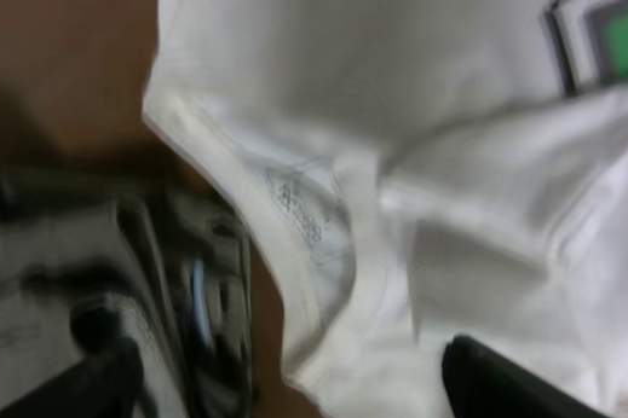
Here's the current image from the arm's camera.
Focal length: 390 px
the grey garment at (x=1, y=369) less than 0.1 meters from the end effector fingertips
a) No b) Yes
a) No
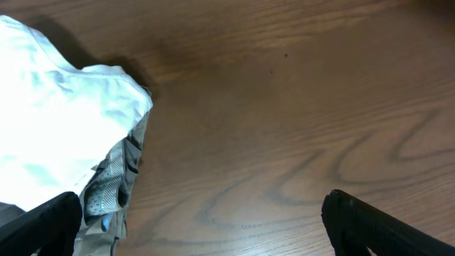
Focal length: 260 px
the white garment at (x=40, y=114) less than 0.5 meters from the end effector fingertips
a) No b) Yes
b) Yes
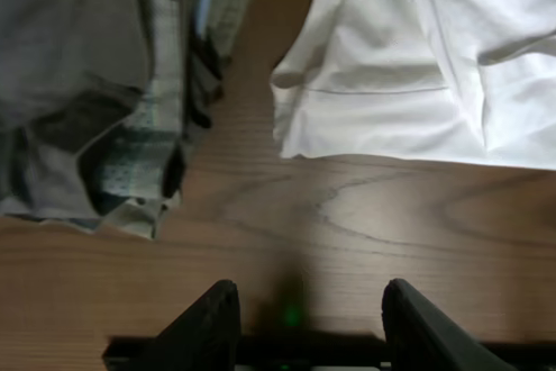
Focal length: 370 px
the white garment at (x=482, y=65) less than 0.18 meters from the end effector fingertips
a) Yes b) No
b) No
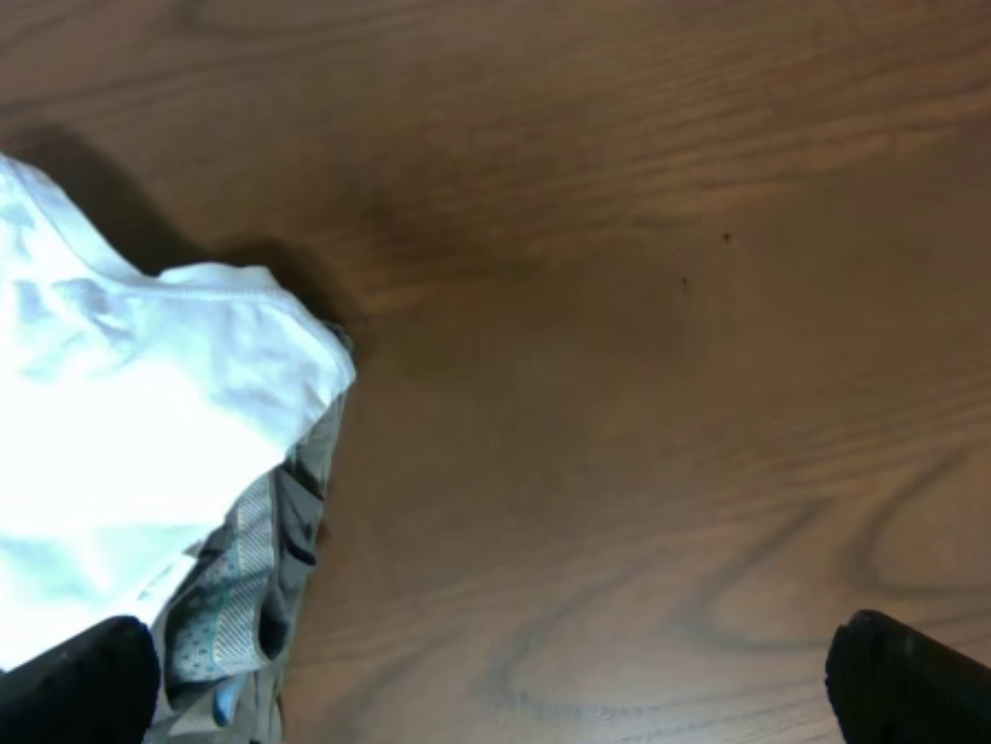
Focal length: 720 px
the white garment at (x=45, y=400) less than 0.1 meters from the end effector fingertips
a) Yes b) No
b) No
